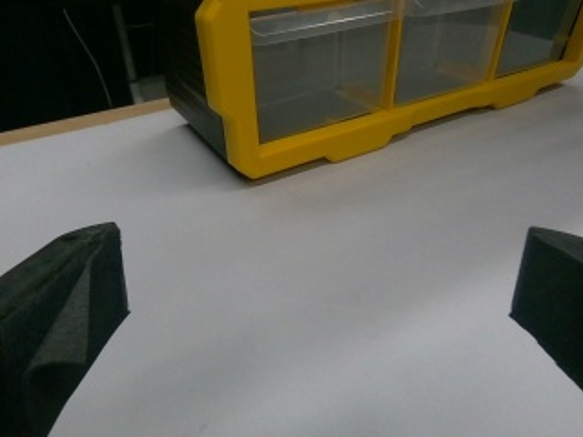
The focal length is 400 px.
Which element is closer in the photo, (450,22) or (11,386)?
(11,386)

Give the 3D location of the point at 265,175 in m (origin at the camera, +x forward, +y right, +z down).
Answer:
(0.286, -0.019, -0.031)

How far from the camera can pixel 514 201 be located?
0.256 m

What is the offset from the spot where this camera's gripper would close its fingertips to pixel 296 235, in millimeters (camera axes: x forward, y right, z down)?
(119, -4, 4)

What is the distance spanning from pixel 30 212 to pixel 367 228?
220 mm

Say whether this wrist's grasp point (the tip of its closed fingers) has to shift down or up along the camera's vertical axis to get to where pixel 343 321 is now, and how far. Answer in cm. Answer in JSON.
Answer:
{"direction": "down", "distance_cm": 4.1}

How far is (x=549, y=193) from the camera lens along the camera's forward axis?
0.860 ft

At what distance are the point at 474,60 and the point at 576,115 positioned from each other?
11.1 centimetres

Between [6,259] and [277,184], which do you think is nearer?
[6,259]

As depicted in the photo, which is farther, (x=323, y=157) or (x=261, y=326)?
(x=323, y=157)

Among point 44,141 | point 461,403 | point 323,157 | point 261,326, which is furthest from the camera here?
point 44,141

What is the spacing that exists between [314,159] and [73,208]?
6.82 inches

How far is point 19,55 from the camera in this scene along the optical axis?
127.4 cm

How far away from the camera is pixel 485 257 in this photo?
21.5 cm

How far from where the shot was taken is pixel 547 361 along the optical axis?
0.163m

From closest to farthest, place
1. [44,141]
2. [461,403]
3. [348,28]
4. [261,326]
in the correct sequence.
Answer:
1. [461,403]
2. [261,326]
3. [348,28]
4. [44,141]

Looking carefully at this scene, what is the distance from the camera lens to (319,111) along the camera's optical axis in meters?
0.281

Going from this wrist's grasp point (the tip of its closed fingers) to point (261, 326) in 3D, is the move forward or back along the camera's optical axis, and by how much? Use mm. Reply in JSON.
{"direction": "forward", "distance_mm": 66}

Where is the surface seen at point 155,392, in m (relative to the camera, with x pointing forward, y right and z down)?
(0.153, -0.054, 0.069)

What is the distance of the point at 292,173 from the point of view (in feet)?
0.943

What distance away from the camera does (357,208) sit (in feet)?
0.828

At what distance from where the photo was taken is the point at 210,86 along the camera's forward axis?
9.00 inches

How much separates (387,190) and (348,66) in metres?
0.090

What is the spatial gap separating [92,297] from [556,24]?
0.463m

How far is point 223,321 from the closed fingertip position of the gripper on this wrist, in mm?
89

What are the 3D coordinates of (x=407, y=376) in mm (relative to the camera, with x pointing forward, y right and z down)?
(159, 46, 63)

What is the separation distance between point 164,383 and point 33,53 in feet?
5.026
